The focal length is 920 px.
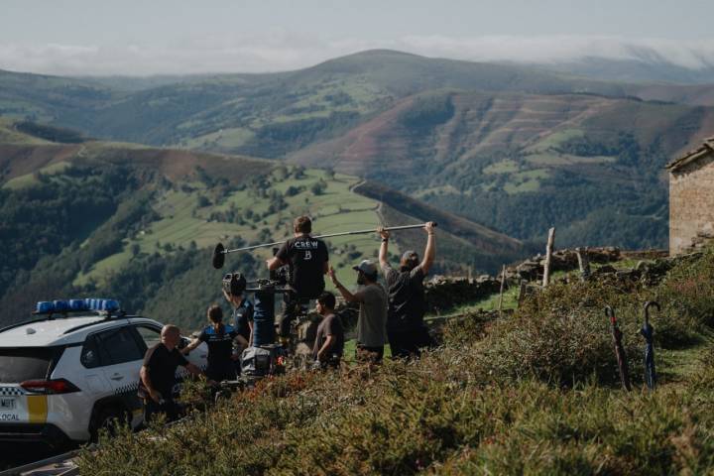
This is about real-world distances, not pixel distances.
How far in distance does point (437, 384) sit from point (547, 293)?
6.96 meters

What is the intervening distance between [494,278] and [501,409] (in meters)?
15.1

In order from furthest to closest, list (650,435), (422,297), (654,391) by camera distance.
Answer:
(422,297)
(654,391)
(650,435)

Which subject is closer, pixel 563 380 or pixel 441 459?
pixel 441 459

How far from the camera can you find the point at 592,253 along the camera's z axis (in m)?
25.8

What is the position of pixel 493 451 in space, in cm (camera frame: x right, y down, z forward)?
(85, 134, 577)

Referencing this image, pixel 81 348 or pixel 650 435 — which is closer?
pixel 650 435

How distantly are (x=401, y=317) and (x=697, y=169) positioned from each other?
22.6 meters

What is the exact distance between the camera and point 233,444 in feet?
27.1

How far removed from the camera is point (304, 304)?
11.8 meters

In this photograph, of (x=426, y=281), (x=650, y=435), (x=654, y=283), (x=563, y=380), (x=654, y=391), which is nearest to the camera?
(x=650, y=435)

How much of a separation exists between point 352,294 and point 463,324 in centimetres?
370

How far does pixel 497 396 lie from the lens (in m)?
7.39

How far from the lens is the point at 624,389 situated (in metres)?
7.78

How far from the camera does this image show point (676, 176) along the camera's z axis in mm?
31328

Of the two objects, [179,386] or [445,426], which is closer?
[445,426]

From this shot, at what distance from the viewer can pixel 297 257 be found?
11.1 meters

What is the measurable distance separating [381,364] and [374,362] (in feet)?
1.33

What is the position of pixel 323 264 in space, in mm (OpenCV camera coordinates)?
(-404, 320, 11227)

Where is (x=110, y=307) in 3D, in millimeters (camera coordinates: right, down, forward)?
(-3013, 855, 11289)

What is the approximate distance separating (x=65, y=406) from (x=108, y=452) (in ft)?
6.18

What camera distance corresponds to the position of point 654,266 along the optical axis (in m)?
19.4

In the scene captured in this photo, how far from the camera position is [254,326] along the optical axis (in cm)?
1116
